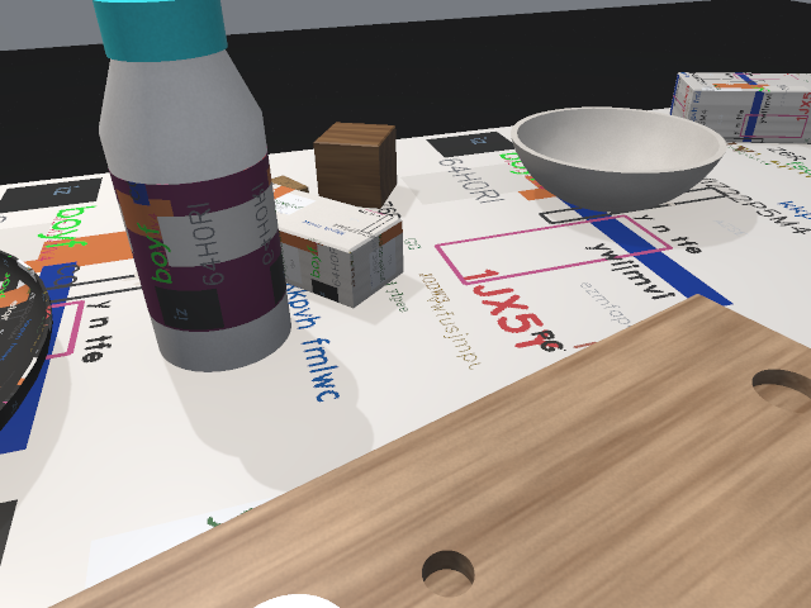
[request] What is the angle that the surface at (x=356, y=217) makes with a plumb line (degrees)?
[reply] 90
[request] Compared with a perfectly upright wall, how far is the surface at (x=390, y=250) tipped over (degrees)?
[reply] 0
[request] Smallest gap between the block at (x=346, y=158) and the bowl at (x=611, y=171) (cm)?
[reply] 5.4
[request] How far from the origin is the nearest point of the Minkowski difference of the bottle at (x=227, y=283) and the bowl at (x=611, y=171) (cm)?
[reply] 12.1
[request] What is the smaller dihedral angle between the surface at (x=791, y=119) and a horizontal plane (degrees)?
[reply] 90
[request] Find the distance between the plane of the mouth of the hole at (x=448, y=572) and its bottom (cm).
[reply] 0.6
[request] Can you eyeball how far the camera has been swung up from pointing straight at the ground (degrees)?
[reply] 58
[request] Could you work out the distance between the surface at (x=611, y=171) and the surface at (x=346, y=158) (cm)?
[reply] 11.3
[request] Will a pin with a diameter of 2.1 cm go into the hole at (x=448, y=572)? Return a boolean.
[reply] False
